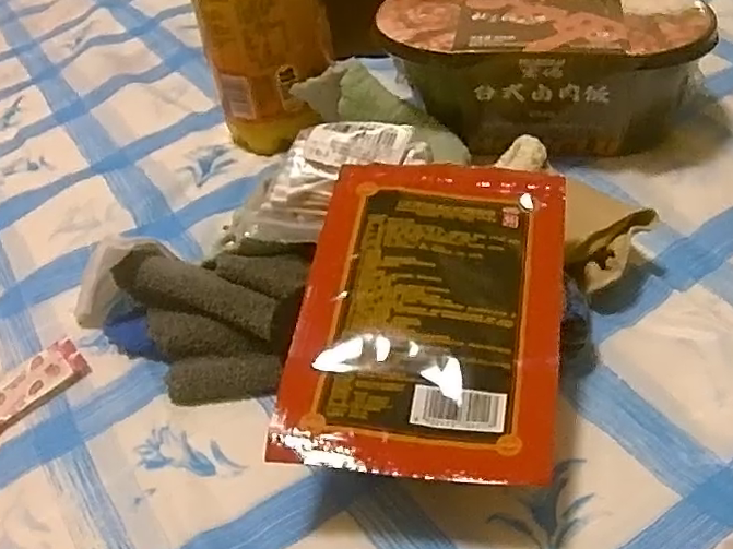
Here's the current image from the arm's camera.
Input: What's the red packet located at (423, 366)'s width (m)?
Output: 0.108 meters
Input: Compute the depth of the red packet located at (423, 366) in camera coordinates. (in m)
Output: 0.327 meters
